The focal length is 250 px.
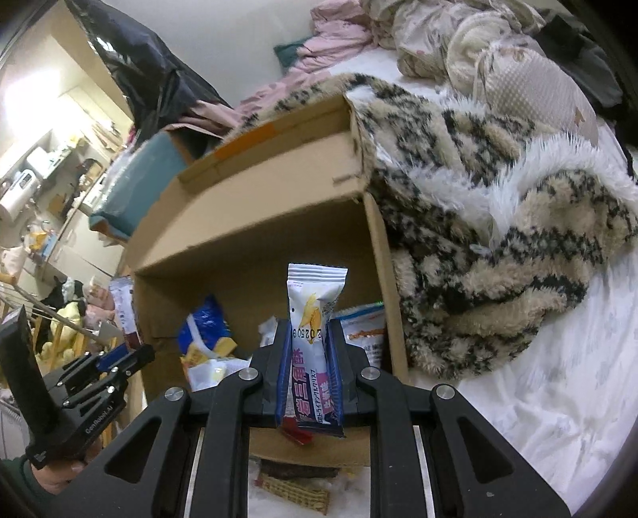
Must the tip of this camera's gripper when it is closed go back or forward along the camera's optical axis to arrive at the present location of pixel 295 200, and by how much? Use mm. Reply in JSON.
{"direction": "forward", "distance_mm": 43}

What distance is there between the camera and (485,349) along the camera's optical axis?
157 mm

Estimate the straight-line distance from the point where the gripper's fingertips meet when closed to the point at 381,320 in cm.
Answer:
8.0

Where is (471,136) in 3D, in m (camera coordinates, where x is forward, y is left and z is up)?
(0.203, -0.182, 0.144)

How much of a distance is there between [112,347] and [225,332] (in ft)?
4.797

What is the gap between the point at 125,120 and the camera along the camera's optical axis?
7.141 ft

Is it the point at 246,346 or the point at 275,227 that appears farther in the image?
the point at 246,346

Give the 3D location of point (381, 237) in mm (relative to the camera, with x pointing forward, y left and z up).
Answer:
(156, -48, 18)

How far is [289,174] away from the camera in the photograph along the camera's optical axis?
0.217 m

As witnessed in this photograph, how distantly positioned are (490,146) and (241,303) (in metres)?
0.345

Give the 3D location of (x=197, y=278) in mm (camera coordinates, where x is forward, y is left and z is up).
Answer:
(311, 153, -18)

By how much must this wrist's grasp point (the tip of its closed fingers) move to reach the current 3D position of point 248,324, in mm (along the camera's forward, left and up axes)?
(158, 75, -36)

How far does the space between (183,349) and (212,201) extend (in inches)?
6.98

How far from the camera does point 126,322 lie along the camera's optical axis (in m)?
0.183

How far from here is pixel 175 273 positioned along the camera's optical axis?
0.272m

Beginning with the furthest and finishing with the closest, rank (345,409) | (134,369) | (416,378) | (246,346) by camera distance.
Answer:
(246,346), (416,378), (134,369), (345,409)

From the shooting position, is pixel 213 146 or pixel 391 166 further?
pixel 213 146

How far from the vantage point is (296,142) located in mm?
291

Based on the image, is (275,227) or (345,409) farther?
(275,227)

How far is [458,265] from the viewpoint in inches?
7.75

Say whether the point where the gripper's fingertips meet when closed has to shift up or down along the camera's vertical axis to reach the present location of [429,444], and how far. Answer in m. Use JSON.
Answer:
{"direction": "down", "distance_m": 0.017}

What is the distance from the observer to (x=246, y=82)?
3.858 ft

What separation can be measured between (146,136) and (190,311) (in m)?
0.799

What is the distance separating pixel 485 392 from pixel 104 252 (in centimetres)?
296.6

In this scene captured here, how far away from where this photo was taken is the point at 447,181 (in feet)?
0.627

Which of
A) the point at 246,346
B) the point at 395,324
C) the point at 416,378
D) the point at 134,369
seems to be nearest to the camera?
the point at 395,324

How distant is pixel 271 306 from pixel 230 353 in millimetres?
72
